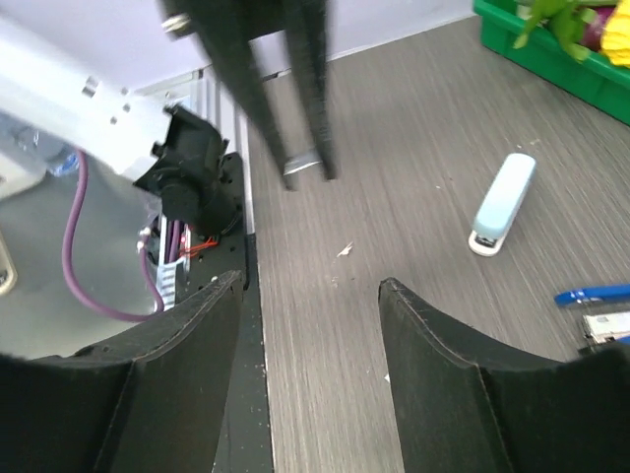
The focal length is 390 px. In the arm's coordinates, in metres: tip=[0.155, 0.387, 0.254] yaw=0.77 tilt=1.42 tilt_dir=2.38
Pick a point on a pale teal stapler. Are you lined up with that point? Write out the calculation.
Pale teal stapler: pixel (504, 202)
Where the gripper would land if it went straight down: (374, 388)
Error right in the image ≈ 0.134 m
Error up in the image ≈ 0.146 m
Image right, in the arm's axes = (cos(yaw), sin(yaw)) = (cos(0.77), sin(0.77)) = (0.718, 0.696)
Image up, in the arm's axes = (-sin(yaw), cos(yaw)) = (-0.696, 0.718)
Move = error right * image right + error up * image up = 0.134 * (0.718, 0.696) + 0.146 * (-0.696, 0.718) = (-0.005, 0.198) m
Target = tip + move = (0.155, 0.387) + (-0.005, 0.198) = (0.150, 0.585) m
Length of the move = sqrt((-0.005)^2 + 0.198^2) = 0.198 m
Lined up (within 0.02 m)? 0.198 >= 0.02, so no
